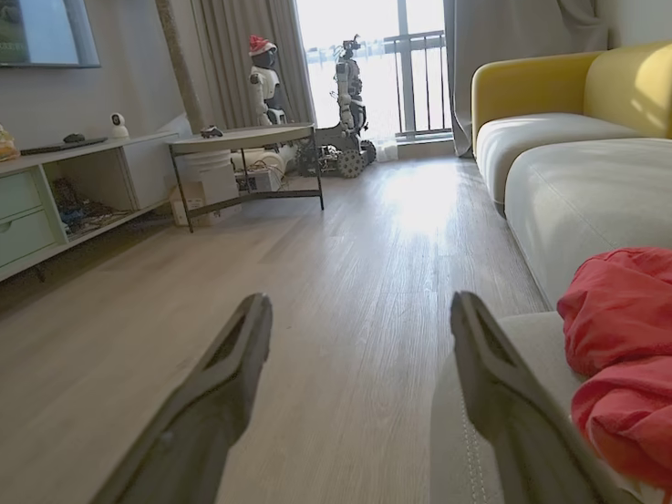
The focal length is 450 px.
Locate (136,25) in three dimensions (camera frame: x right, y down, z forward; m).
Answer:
(-1.262, -1.431, 2.846)

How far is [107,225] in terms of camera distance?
6.773 feet

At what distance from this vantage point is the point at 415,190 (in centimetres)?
260.7

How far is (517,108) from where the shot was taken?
8.579 feet

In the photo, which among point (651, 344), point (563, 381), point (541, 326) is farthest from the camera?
point (541, 326)

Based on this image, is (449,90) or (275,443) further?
(449,90)

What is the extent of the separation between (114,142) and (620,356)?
2.285 metres

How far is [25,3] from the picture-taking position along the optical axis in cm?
205.0

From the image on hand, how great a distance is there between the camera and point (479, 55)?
3256mm

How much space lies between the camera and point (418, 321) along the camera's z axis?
1219mm

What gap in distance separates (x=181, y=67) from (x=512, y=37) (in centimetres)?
230.0

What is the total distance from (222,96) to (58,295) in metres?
2.388

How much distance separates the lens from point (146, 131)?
2841 mm

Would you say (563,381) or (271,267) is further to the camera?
(271,267)

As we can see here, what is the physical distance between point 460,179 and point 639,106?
3.619 ft

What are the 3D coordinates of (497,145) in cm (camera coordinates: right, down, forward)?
(67.9, -44.9, 186.4)

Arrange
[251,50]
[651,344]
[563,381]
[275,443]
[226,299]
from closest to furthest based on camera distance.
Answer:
[651,344] → [563,381] → [275,443] → [226,299] → [251,50]

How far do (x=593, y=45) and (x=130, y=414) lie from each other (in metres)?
3.365

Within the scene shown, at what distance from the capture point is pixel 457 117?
11.011 ft

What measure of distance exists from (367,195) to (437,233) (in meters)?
0.892

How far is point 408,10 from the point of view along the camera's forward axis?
3.620 m

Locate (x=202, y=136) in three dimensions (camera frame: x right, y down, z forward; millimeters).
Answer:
(-745, -651, 2554)
